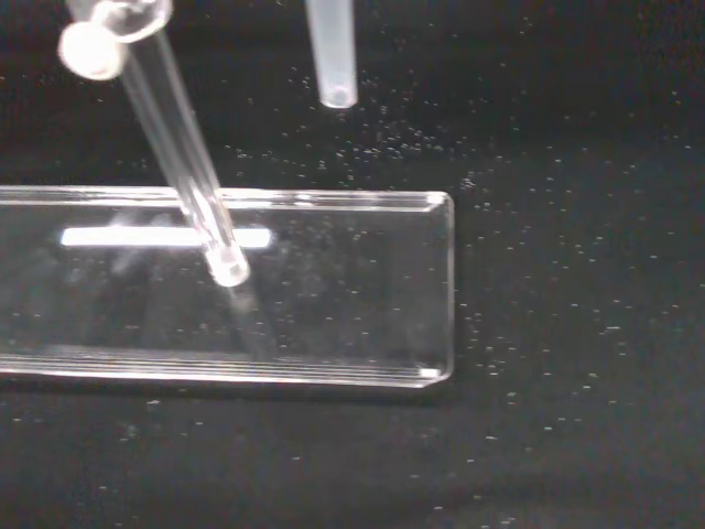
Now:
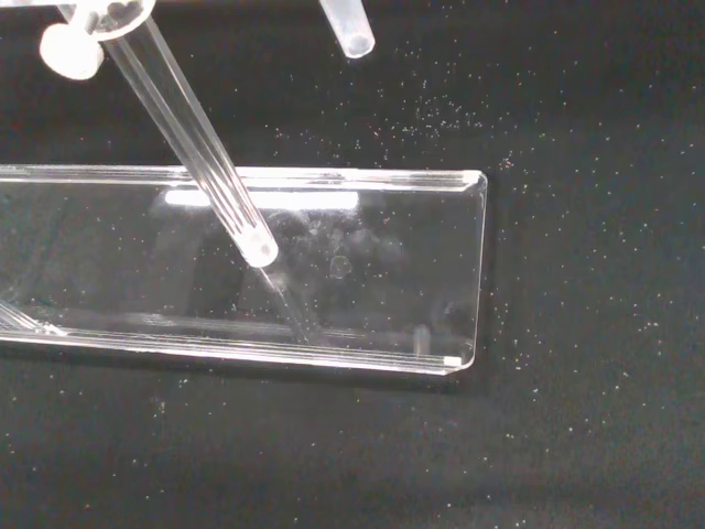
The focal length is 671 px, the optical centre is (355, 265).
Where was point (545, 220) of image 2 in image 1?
[507, 235]
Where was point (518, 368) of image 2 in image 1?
[493, 374]
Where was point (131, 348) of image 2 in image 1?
[92, 373]
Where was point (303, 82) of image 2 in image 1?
[262, 106]
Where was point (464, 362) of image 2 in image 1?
[441, 373]
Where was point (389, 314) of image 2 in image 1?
[364, 327]
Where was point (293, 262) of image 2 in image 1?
[264, 281]
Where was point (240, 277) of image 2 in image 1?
[208, 296]
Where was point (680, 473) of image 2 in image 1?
[653, 466]
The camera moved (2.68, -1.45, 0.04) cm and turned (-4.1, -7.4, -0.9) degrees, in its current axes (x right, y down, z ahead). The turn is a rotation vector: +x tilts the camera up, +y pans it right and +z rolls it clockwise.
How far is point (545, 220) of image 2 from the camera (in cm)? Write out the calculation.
In image 1: (507, 235)
Lens distortion: small
With the camera's turn undone = (507, 235) rotated by (4.1, 7.4, 0.9) degrees = (603, 188)
Disparity in x = 603 - 545 = 58 px
Pixels from centre = 603 - 355 = 248 px
Depth = (focal length × move right - pixels from centre × move ahead) / disparity = (671 × 2.68 - 248 × 0.04) / 58 = (1798.28 - 9.92) / 58 = 1788.36 / 58 = 30.8 cm
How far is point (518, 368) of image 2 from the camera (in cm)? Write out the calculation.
In image 1: (493, 374)
Lens distortion: small
With the camera's turn undone = (493, 374) rotated by (4.1, 7.4, 0.9) degrees = (583, 331)
Disparity in x = 583 - 518 = 65 px
Pixels from centre = 583 - 355 = 228 px
Depth = (focal length × move right - pixels from centre × move ahead) / disparity = (671 × 2.68 - 228 × 0.04) / 65 = (1798.28 - 9.12) / 65 = 1789.16 / 65 = 27.5 cm
